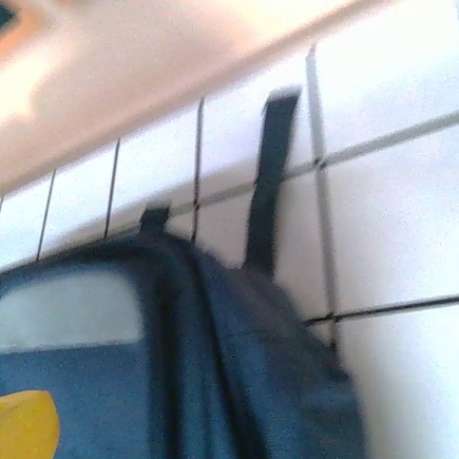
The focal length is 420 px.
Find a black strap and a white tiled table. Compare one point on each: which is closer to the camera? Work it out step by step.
Black strap: at (268, 178), depth ≈ 28.2 cm
White tiled table: at (419, 222), depth ≈ 22.1 cm
Comparison: 22.1 < 28.2
Closer to the camera: white tiled table
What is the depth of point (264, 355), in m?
0.16
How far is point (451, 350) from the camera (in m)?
0.19
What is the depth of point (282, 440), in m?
0.15
